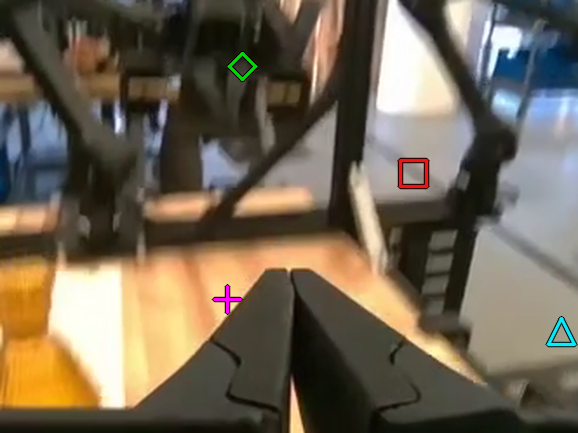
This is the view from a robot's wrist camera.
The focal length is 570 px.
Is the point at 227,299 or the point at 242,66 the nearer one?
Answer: point at 242,66
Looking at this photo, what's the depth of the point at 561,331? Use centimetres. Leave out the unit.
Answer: 229.5
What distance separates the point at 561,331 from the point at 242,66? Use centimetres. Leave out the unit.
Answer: 213.5
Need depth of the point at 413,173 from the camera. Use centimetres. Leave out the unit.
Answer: 352.4
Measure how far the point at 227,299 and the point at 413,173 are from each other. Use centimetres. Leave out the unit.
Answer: 294.0
